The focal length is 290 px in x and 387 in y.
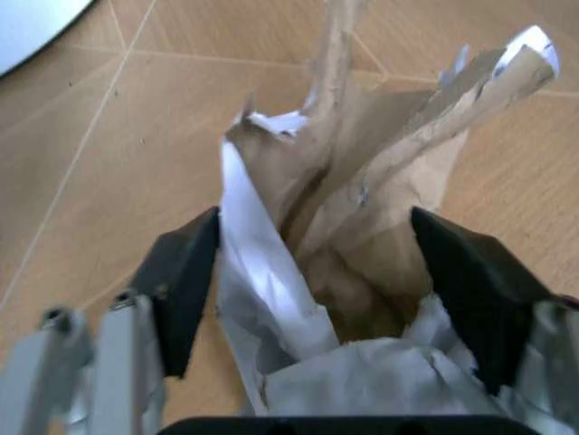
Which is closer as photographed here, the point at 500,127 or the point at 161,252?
the point at 161,252

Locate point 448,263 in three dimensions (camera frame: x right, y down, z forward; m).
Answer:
(0.059, 0.012, 0.106)

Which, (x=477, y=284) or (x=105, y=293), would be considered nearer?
(x=477, y=284)

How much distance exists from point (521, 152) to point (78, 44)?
378 mm

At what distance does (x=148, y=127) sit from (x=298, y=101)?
12.2cm

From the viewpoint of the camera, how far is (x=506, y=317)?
78mm

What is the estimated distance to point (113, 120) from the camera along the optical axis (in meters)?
0.25

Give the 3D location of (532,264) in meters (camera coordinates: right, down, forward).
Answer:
(0.132, 0.017, 0.156)

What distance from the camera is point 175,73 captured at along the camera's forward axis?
0.825 feet

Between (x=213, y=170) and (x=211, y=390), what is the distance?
4.32 inches

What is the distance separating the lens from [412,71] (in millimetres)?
209

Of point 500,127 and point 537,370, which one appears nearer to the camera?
point 537,370

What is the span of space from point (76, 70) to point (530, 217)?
0.37m

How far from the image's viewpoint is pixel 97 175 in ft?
0.76

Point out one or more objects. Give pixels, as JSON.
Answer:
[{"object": "crumpled brown-and-white paper wad", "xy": [363, 181]}]

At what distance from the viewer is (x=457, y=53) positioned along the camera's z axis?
0.674 feet

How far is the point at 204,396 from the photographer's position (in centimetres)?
16.6

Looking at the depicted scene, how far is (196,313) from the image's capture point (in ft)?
0.33
